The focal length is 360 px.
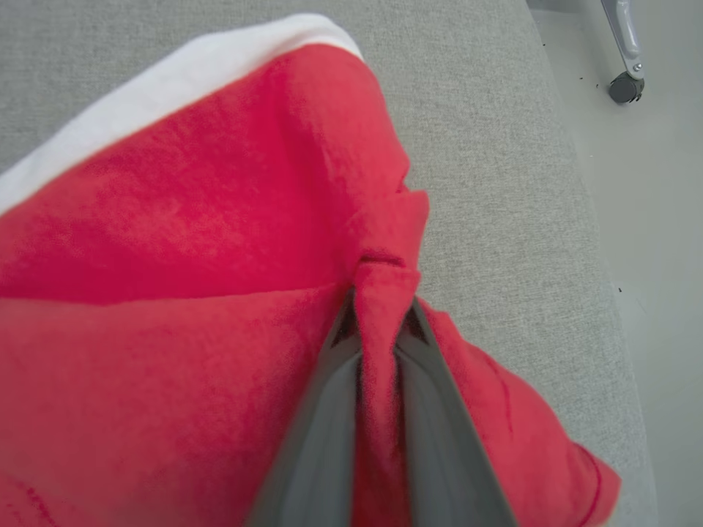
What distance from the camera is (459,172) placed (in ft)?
0.609

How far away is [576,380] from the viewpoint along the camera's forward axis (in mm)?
177

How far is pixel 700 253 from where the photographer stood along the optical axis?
63.2cm

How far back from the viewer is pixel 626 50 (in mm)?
696

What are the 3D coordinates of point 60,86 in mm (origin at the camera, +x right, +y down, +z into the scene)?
(-119, -73, 148)

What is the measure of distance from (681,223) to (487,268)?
722 millimetres

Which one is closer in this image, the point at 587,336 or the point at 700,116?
the point at 587,336

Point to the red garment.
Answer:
(190,255)

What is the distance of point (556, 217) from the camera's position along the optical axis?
197 millimetres

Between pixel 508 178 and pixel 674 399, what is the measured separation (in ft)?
1.966

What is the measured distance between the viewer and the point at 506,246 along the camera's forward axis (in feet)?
0.603

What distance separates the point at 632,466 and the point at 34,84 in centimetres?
32.5

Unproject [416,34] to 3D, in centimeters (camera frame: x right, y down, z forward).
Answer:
(3.6, -12.9, 20.0)

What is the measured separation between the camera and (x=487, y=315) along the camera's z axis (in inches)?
6.78

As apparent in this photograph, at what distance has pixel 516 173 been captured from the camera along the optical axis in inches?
7.72

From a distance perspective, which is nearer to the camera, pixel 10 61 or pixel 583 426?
pixel 10 61

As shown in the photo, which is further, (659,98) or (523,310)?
(659,98)

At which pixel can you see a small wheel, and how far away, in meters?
(624, 88), 0.722 meters

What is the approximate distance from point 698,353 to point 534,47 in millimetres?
649

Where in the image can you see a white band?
(139, 109)
